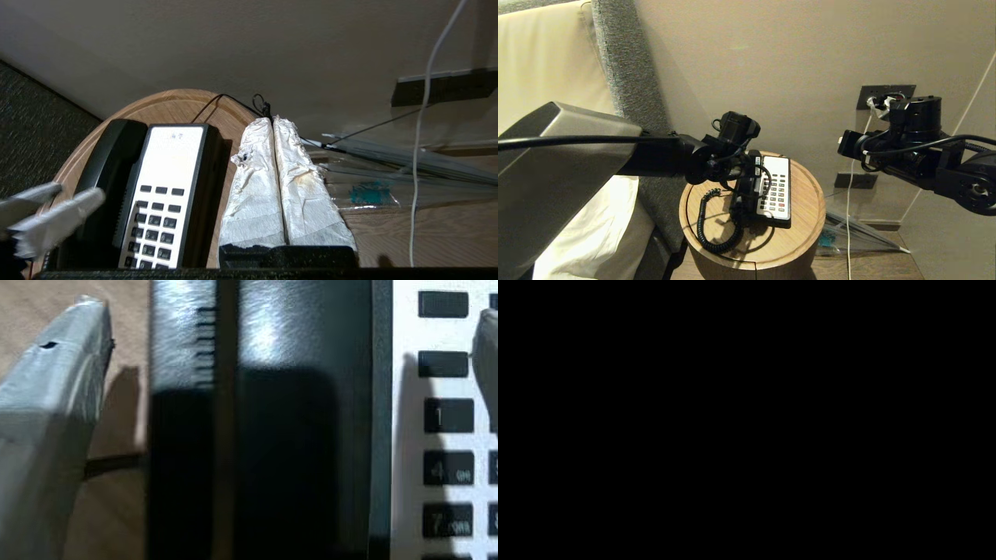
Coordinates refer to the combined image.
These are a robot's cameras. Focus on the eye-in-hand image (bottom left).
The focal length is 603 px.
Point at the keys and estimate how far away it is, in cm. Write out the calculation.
Pixel: (453, 468)
Edges: (423, 468), (473, 468)
Apparent size = 473 − 423 = 50 px
Physical size ≈ 1.6 cm
Depth = focal length × physical size / apparent size = 603 × 1.6 / 50 = 19.3 cm
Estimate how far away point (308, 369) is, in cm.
14.9
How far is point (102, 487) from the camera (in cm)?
21.0
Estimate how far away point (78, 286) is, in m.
0.223
